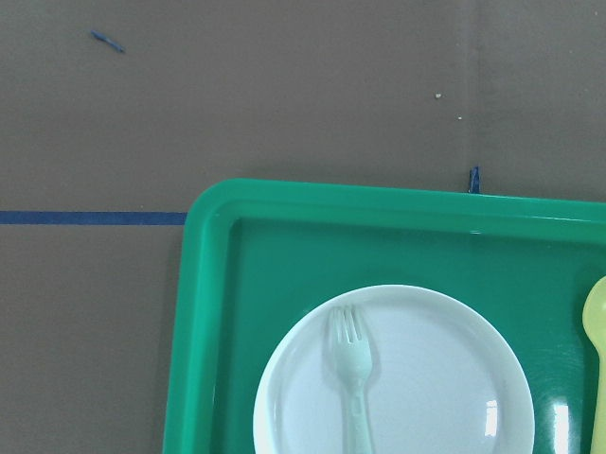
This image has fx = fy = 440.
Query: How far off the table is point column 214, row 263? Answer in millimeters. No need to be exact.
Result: Around 18 millimetres
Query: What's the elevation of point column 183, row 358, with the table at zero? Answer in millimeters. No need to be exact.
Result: Around 35 millimetres
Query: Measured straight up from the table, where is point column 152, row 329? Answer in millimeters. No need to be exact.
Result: Around 0 millimetres
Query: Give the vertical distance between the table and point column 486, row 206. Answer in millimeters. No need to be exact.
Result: Around 34 millimetres
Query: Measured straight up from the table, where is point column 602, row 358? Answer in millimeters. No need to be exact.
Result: Around 16 millimetres
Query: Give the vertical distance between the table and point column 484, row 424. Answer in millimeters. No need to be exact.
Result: Around 16 millimetres
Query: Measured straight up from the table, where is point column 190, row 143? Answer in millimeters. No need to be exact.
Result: Around 0 millimetres
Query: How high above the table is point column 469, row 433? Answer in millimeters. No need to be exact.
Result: Around 16 millimetres
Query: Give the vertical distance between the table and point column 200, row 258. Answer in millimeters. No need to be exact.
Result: Around 33 millimetres
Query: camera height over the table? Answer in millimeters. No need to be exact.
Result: Around 321 millimetres
